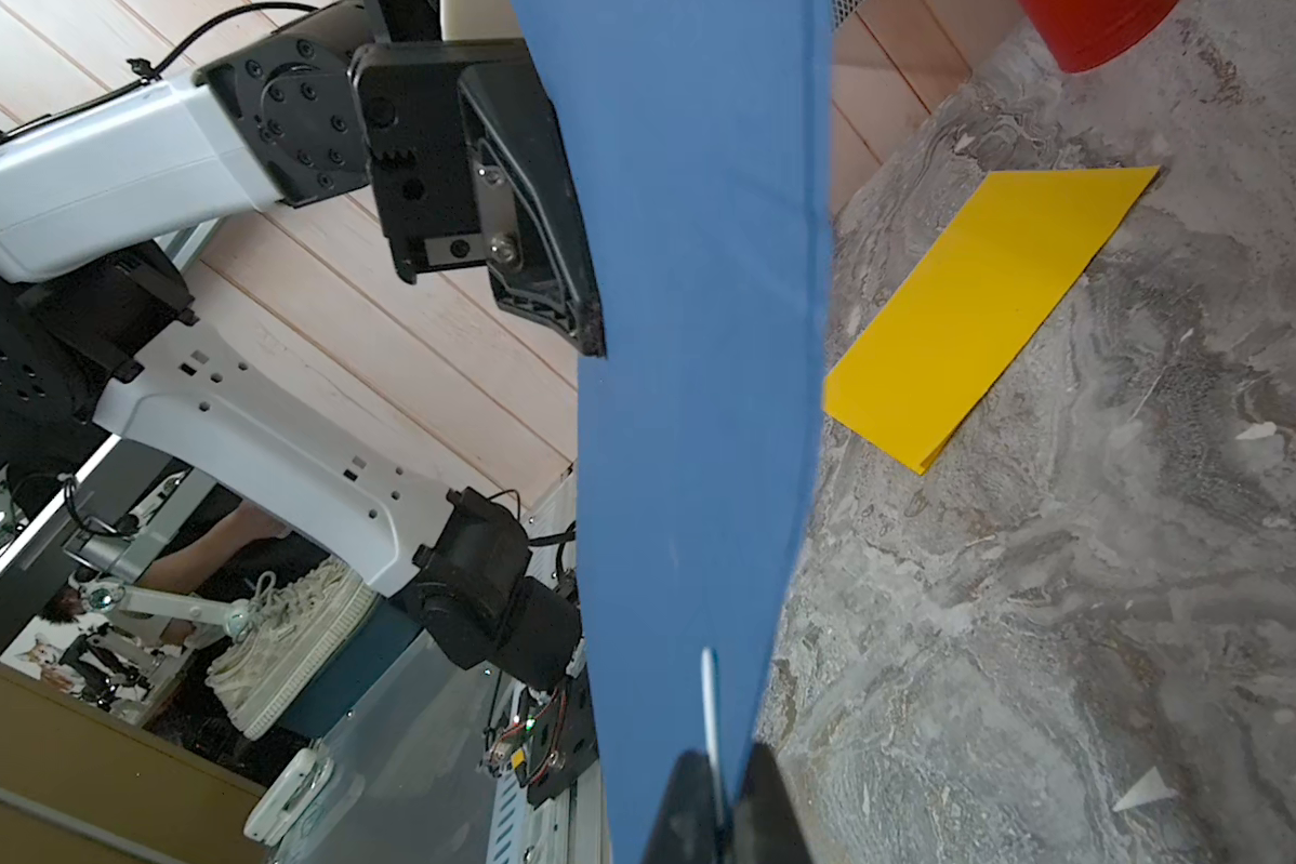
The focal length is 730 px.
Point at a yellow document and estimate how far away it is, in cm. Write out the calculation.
Pixel: (1034, 225)
Opposite edges: (865, 437), (1076, 170)
Span in the image = √((1076 - 865)² + (437 - 170)²) = 340 px
True span ≈ 20.9 cm
Distance from the camera = focal length · true span / span in the image = 730 · 20.9 / 340 = 44.9 cm
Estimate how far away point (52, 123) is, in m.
0.33
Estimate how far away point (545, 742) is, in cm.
50.0
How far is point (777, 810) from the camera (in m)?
0.08
